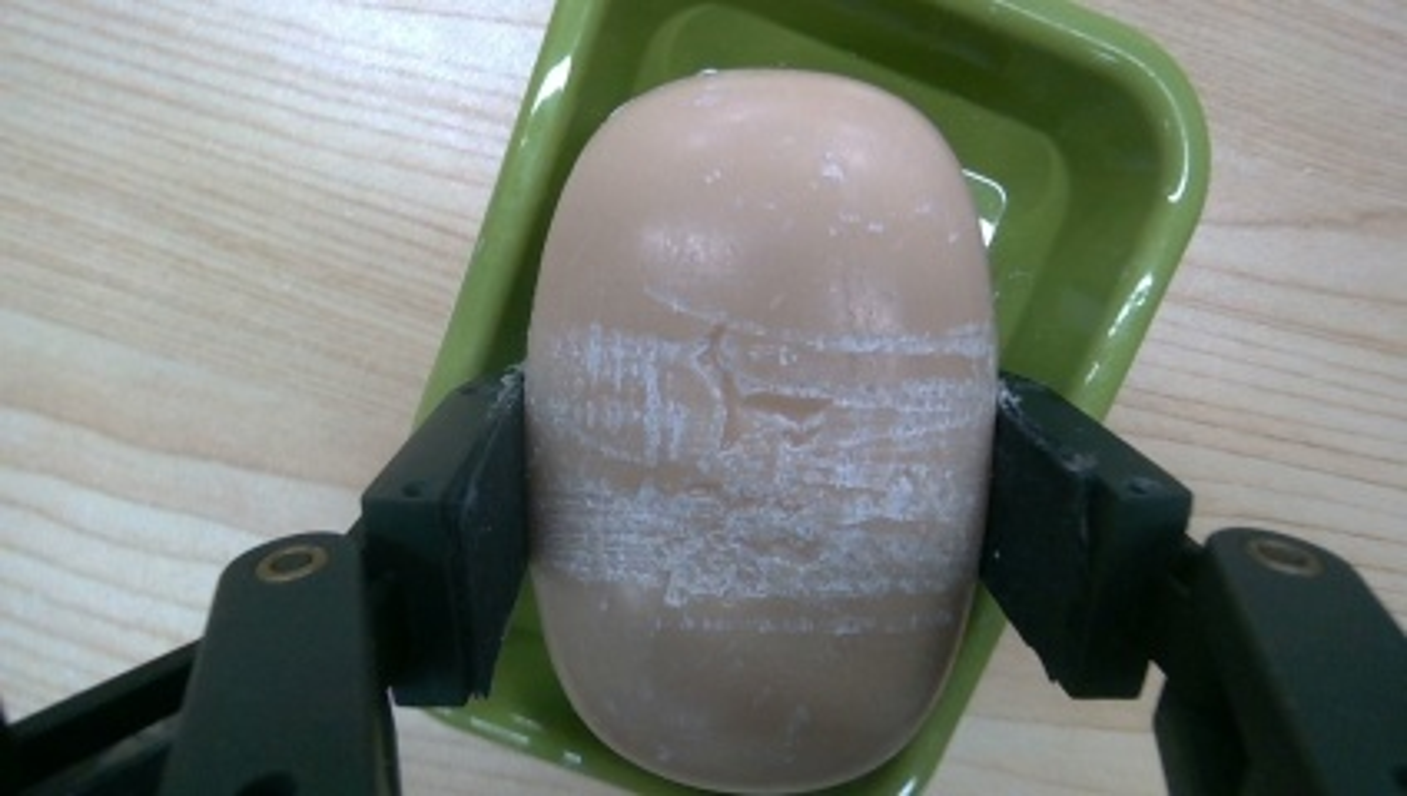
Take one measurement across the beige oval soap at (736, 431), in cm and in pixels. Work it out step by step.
Physical span ≈ 5.1 cm
Opposite edges: (529, 431), (990, 431)
Apparent span = 990 - 529 = 461 px
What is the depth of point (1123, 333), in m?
0.102
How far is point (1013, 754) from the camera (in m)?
0.139
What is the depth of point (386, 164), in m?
0.130
